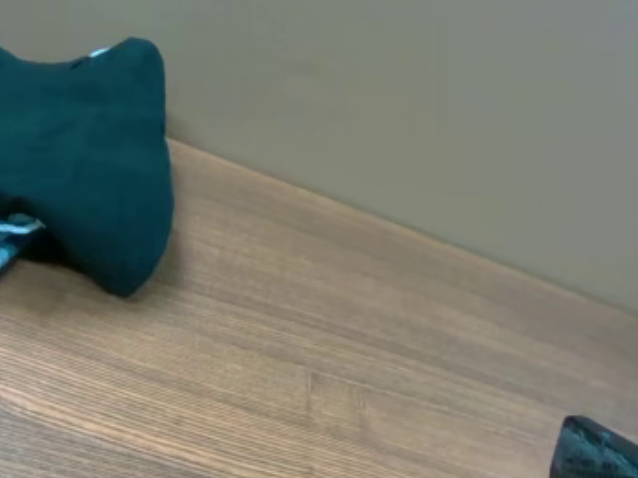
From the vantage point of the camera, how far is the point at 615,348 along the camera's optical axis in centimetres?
62.7

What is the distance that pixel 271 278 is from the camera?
0.465 m

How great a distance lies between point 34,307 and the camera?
33.3cm

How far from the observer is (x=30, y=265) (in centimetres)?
35.9

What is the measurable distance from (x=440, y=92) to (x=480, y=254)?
0.197m

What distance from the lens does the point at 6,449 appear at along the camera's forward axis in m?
0.256

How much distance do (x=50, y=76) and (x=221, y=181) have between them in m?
0.185

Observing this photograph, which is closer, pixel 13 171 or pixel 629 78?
pixel 13 171

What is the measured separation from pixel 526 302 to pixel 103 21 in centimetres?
50.3

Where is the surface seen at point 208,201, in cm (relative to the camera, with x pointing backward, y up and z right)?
(-52.6, 3.4, -9.9)

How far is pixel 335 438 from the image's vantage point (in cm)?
35.2

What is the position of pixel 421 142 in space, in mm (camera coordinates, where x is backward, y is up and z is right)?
(-613, 98, 102)

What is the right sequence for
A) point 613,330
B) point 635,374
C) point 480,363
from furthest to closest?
point 613,330 > point 635,374 > point 480,363

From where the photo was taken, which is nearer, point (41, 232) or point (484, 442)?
point (41, 232)

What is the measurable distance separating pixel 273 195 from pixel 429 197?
0.171 metres

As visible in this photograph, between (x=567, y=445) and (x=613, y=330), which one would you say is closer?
(x=567, y=445)

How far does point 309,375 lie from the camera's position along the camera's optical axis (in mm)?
388

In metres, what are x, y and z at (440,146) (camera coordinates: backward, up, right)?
(-0.616, 0.094, 0.121)

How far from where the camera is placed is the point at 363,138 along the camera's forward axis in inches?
24.01

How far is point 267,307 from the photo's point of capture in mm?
430

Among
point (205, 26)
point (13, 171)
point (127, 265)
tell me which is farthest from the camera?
point (205, 26)

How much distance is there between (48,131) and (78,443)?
18.8 centimetres

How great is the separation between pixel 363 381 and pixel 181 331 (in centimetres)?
12.8
